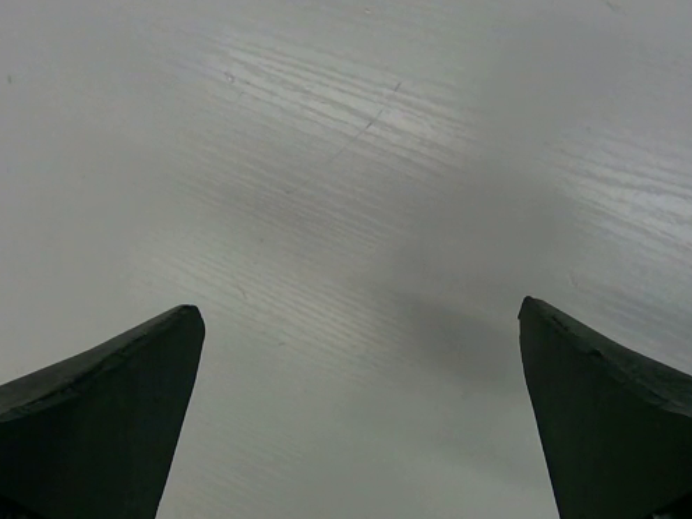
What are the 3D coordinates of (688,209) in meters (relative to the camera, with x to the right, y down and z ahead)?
(0.129, -0.019, 0.199)

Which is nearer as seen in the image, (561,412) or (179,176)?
(561,412)

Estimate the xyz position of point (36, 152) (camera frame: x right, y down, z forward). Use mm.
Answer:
(-155, -54, 284)

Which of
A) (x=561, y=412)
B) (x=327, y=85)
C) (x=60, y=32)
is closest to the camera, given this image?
(x=561, y=412)

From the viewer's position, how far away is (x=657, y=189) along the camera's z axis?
201 millimetres

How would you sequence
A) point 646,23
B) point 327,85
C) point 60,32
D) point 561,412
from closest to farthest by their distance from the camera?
point 561,412 < point 646,23 < point 327,85 < point 60,32

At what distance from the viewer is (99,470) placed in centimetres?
9.9

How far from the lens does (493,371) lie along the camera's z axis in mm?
231

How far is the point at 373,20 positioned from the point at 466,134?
6.1cm

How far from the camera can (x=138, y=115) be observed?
0.263 meters

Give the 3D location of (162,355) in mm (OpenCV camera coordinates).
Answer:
(-41, 21, 125)

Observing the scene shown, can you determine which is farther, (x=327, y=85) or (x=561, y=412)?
(x=327, y=85)

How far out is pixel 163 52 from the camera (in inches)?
10.00

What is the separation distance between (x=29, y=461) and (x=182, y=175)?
196mm

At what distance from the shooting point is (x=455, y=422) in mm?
239

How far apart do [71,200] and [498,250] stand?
20.9 centimetres

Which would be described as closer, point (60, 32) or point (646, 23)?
point (646, 23)

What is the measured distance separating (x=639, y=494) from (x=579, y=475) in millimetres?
25

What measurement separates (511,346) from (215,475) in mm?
160

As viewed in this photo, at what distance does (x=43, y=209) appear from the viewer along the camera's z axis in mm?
288

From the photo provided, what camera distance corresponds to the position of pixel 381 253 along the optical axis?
0.779 ft

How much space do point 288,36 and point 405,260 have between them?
10.8 centimetres

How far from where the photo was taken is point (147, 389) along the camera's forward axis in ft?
0.384
